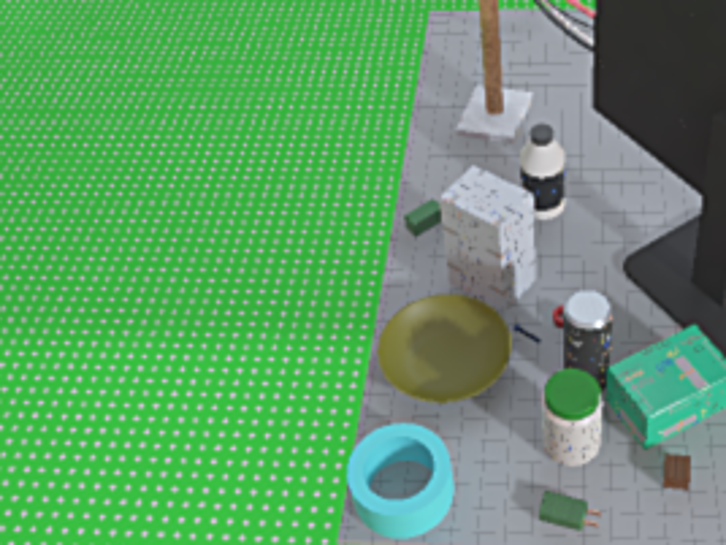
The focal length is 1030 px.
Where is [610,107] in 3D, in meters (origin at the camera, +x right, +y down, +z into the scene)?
(0.318, -0.212, 1.290)

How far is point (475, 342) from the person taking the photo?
1.257 metres

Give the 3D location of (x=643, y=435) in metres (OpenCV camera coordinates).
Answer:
(0.306, 0.177, 1.115)

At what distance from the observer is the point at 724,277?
119.2 centimetres

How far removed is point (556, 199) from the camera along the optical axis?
4.465 ft

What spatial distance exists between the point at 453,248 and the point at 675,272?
285mm

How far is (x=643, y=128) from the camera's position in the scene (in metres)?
1.246

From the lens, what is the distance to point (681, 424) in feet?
3.698

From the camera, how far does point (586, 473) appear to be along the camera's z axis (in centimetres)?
112.4

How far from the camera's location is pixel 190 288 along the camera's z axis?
2377mm

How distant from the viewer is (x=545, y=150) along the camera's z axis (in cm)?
130.7

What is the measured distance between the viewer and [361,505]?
3.579 ft

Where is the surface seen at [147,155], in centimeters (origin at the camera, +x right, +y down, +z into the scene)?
(-55.1, -30.3, 270.8)
